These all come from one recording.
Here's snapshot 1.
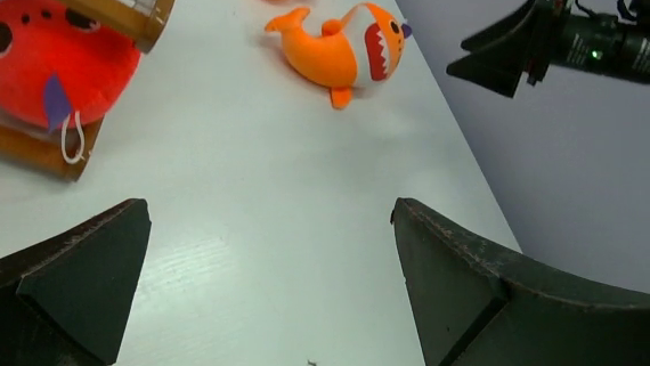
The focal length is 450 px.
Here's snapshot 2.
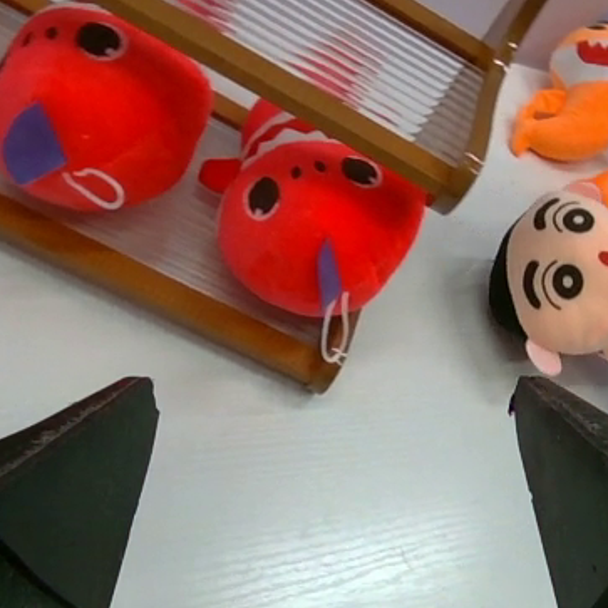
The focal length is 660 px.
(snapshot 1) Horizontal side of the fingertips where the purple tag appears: left
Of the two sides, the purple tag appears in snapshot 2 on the left.
